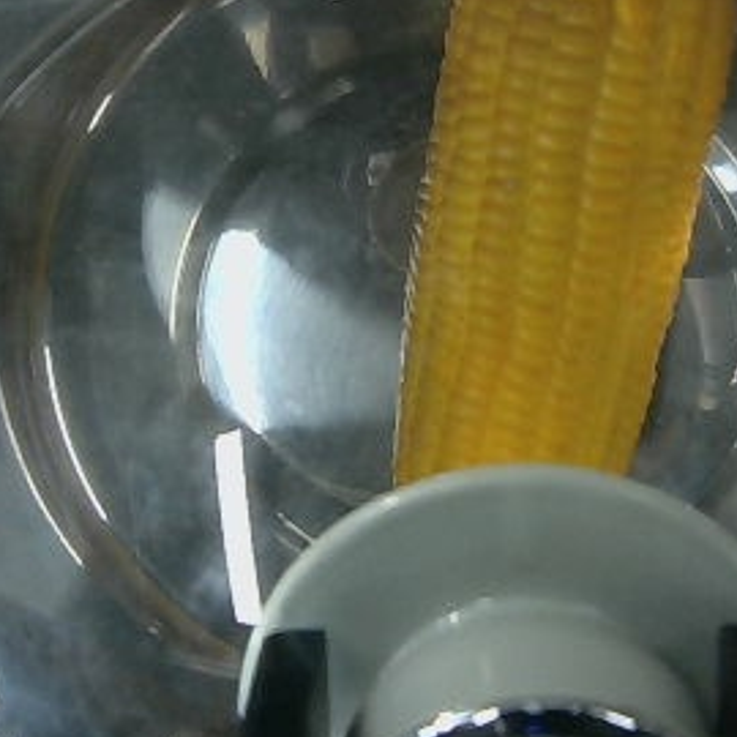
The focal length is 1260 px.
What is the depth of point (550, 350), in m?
0.223
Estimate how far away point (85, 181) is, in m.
0.231
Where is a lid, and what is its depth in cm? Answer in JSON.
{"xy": [39, 285], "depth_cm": 23.5}
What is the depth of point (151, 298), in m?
0.271
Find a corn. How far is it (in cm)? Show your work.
Position in the image: (571, 203)
Endpoints: (423, 178), (694, 227)
Span in the image = √((694 - 423)² + (227 - 178)²) = 275 px
Real span ≈ 4.9 cm
Depth = focal length × real span / span in the image = 1260 × 4.9 / 275 = 22.5 cm
